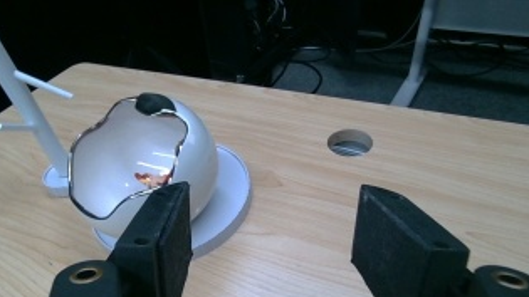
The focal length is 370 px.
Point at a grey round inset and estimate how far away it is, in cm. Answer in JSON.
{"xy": [348, 141], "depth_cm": 43.7}
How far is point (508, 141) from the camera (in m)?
0.376
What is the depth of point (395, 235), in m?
0.085
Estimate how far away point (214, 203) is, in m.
0.355
